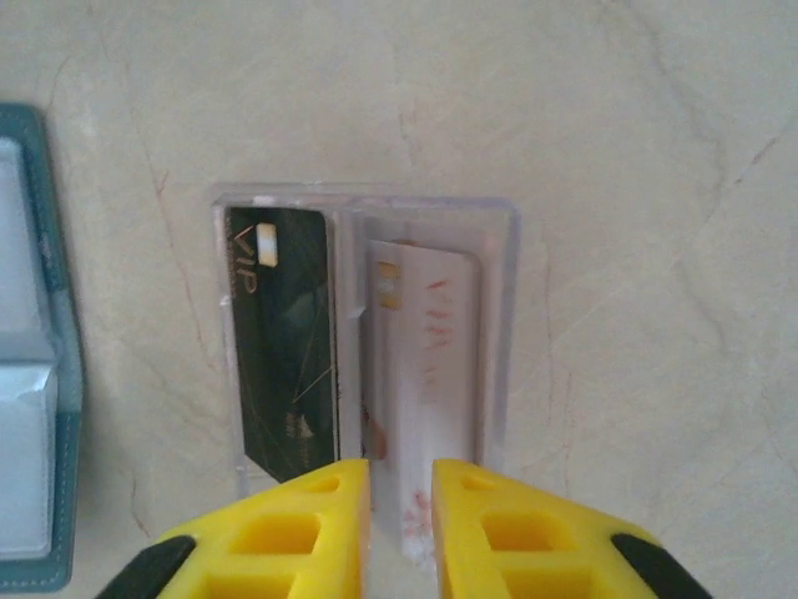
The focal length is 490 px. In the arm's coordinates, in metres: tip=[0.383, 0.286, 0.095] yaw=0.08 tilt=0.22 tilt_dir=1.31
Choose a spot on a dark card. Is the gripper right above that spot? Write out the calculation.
Dark card: at (281, 343)
Going straight down, the gripper lands at: (391, 413)
Gap right in the image ≈ -0.029 m
Gap up in the image ≈ 0.013 m
Image right, in the arm's axes = (cos(yaw), sin(yaw)) = (cos(0.08), sin(0.08)) = (0.997, 0.080)
Image up, in the arm's axes = (-sin(yaw), cos(yaw)) = (-0.080, 0.997)
Move = gap right * image right + gap up * image up = -0.029 * (0.997, 0.080) + 0.013 * (-0.080, 0.997) = (-0.030, 0.011) m
New position = tip + move = (0.383, 0.286) + (-0.030, 0.011) = (0.353, 0.297) m
Distance to move = sqrt((-0.030)^2 + 0.011^2) = 0.032 m
Lined up (within 0.02 m)? 0.032 >= 0.02, so no
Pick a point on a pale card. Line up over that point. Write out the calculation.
Pale card: at (430, 351)
Going straight down, the gripper lands at: (391, 413)
Gap right in the image ≈ 0.008 m
Gap up in the image ≈ 0.018 m
Image right, in the arm's axes = (cos(yaw), sin(yaw)) = (cos(0.08), sin(0.08)) = (0.997, 0.080)
Image up, in the arm's axes = (-sin(yaw), cos(yaw)) = (-0.080, 0.997)
Move = gap right * image right + gap up * image up = 0.008 * (0.997, 0.080) + 0.018 * (-0.080, 0.997) = (0.007, 0.019) m
New position = tip + move = (0.383, 0.286) + (0.007, 0.019) = (0.390, 0.305) m
Distance to move = sqrt(0.007^2 + 0.019^2) = 0.02025 m
Lined up before moving (within 0.02 m)? 0.02025 >= 0.02, so no
